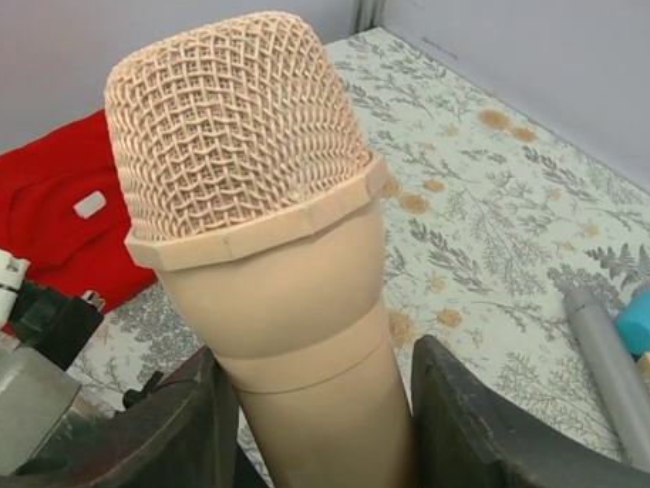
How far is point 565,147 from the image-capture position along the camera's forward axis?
0.722 m

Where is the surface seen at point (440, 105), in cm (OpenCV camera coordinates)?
(13.9, -16.6, 75.1)

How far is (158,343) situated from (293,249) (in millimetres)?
402

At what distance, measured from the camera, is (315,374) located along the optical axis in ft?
0.351

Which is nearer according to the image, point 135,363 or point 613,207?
point 135,363

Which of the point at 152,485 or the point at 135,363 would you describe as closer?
the point at 152,485

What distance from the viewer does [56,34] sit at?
2.017 ft

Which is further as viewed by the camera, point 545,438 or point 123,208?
point 123,208

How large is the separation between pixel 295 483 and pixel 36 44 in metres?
0.606

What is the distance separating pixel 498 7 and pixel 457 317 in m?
0.423

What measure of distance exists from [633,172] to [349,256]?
69.7 cm

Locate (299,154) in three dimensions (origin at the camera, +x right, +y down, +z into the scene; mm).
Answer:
(-4, -14, 96)

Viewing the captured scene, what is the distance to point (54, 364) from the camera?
0.403ft

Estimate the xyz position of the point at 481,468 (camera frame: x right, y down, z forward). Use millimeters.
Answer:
(20, 29, 77)

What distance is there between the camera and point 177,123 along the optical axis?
0.315ft

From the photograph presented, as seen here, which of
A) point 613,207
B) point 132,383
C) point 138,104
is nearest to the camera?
point 138,104

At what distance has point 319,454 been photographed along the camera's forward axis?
0.117 m

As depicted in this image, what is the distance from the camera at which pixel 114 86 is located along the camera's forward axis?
0.325 ft

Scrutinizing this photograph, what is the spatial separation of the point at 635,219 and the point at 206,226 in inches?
25.57

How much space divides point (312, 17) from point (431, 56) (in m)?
0.168

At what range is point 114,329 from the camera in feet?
1.556

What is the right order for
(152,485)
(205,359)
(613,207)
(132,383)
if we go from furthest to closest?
(613,207) > (132,383) > (205,359) > (152,485)

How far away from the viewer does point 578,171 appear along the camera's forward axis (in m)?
0.692
